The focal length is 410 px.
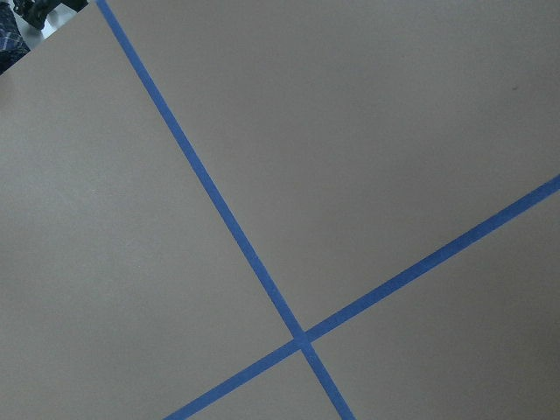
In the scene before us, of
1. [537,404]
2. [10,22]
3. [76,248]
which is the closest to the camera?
[537,404]

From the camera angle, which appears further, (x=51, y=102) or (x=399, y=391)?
(x=51, y=102)

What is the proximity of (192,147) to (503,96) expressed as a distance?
10.76 inches

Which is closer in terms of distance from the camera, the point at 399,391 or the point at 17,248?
the point at 399,391

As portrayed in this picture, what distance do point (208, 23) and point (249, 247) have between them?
0.723 feet

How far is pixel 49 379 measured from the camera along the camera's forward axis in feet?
1.303

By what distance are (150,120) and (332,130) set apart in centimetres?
17.8

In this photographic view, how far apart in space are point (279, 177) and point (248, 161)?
33 mm

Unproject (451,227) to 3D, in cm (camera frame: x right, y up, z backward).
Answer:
(13.9, -1.2, -33.1)

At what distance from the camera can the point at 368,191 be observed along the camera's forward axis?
13.69 inches

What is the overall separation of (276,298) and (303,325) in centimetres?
3.3

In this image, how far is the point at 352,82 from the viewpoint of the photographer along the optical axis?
0.359 metres

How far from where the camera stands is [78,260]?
1.318 ft

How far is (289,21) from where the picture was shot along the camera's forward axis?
1.236 feet

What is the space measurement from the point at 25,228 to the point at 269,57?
0.988 ft

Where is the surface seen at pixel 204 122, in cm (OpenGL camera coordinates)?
(-7.2, 8.6, -38.6)

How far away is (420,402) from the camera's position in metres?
0.325

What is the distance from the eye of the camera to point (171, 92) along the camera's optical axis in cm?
39.6

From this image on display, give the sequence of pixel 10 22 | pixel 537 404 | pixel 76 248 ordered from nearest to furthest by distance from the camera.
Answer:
pixel 537 404, pixel 76 248, pixel 10 22

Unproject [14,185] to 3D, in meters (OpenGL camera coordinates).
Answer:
(-0.279, 0.029, -0.426)

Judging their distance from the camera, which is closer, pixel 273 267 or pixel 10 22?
pixel 273 267

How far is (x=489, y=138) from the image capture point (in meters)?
0.331

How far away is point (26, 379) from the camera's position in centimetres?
40.2
